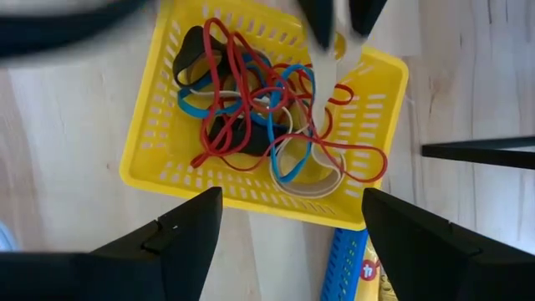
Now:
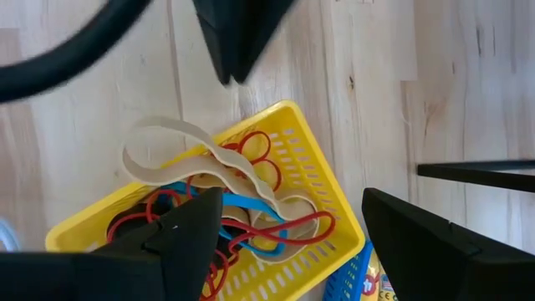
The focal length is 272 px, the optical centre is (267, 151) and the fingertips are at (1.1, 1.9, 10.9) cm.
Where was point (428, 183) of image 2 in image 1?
[433, 164]
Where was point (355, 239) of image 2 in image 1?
[357, 217]
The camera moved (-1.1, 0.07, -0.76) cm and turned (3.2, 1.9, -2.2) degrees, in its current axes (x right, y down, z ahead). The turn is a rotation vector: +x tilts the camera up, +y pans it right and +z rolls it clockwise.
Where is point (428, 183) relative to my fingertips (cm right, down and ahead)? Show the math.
Match in image 1: (433, 164)
Lens distortion: small
Corrected for the turn = (433, 164) rotated by (-3.2, -1.9, 2.2) degrees = (421, 185)
Disparity in x = 421 - 428 = -7 px, too small to triangulate
Estimated depth ~ 26.7 cm
Right of the camera = (x - centre x) * depth / focal length = (428 - 267) * 26.7 / 272 = 15.8 cm
Down from the camera = (y - centre y) * depth / focal length = (183 - 151) * 26.7 / 272 = 3.1 cm
Offset = (right, down, depth) - fingertips = (15.8, 3.1, 26.7) - (1.1, 1.9, 10.9) = (14.7, 1.2, 15.8) cm
Between the fingers? no
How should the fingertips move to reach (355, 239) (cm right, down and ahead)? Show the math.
Match in image 1: (357, 217)
Lens distortion: small
Corrected for the turn = (357, 217) rotated by (-3.2, -1.9, 2.2) degrees = (346, 236)
Disparity in x = 346 - 355 = -9 px, too small to triangulate
Estimated depth ~ 17.9 cm
Right of the camera = (x - centre x) * depth / focal length = (355 - 267) * 17.9 / 272 = 5.8 cm
Down from the camera = (y - centre y) * depth / focal length = (239 - 151) * 17.9 / 272 = 5.8 cm
Offset = (right, down, depth) - fingertips = (5.8, 5.8, 17.9) - (1.1, 1.9, 10.9) = (4.7, 3.9, 7.0) cm
Between the fingers? no
